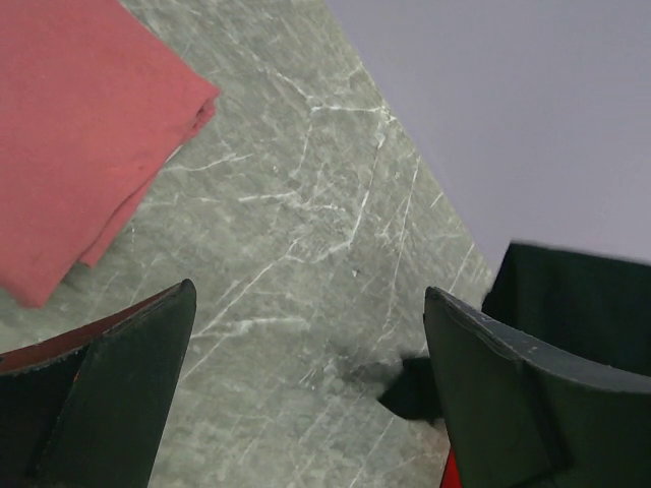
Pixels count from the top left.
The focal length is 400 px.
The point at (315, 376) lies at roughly 18 inches from the camera.
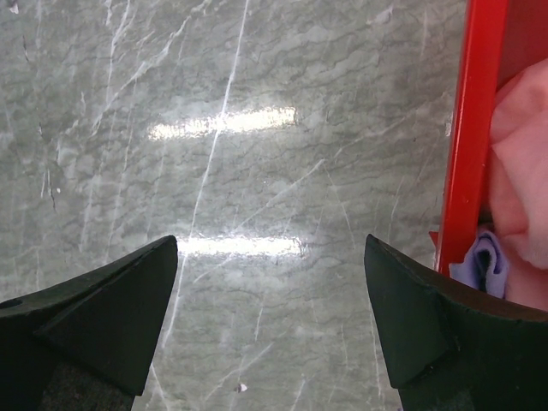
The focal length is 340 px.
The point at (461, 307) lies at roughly 3 inches from the camera.
